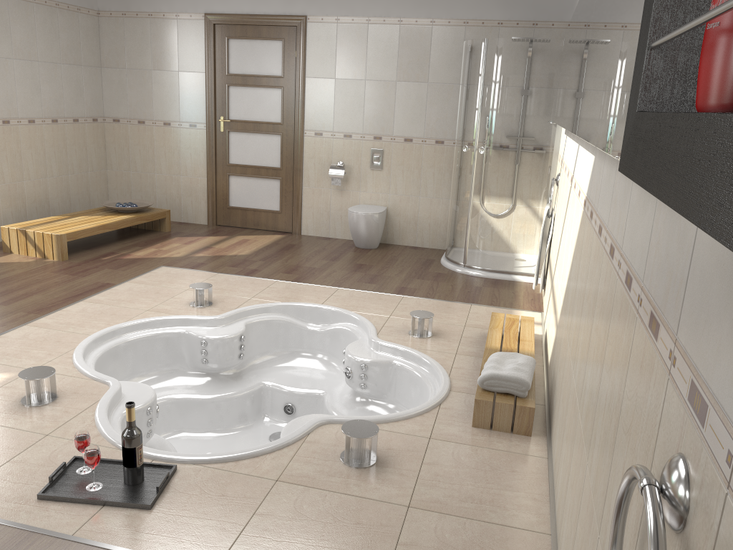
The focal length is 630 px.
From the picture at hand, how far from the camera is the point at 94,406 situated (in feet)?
9.32

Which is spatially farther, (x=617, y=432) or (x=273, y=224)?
(x=273, y=224)

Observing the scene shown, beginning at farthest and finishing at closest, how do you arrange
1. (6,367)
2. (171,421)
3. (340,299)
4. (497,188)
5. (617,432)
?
(497,188) → (340,299) → (171,421) → (6,367) → (617,432)

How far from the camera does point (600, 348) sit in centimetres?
166

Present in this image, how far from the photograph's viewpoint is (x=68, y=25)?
6179 mm

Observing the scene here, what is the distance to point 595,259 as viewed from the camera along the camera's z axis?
1977 mm

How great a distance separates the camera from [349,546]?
6.69 ft

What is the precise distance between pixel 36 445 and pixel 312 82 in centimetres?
455

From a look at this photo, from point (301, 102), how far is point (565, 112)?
3.67m

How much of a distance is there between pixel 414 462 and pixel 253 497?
0.66 metres

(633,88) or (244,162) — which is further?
(244,162)

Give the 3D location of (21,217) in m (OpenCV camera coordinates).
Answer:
(-3.19, -0.53, 5.88)

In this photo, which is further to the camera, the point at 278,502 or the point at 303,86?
the point at 303,86

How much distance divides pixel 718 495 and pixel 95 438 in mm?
2443

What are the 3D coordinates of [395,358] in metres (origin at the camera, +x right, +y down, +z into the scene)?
(0.17, 0.48, 3.68)

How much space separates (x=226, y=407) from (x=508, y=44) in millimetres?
3384

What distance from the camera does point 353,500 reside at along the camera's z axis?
7.45 feet

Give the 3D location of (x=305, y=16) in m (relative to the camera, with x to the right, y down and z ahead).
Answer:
(-0.58, -2.47, 6.05)

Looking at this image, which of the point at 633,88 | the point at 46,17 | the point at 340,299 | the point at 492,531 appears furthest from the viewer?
the point at 46,17

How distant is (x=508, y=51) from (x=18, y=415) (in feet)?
13.5

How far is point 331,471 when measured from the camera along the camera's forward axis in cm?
244

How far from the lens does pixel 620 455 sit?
1.23 metres

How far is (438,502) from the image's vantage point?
90.0 inches
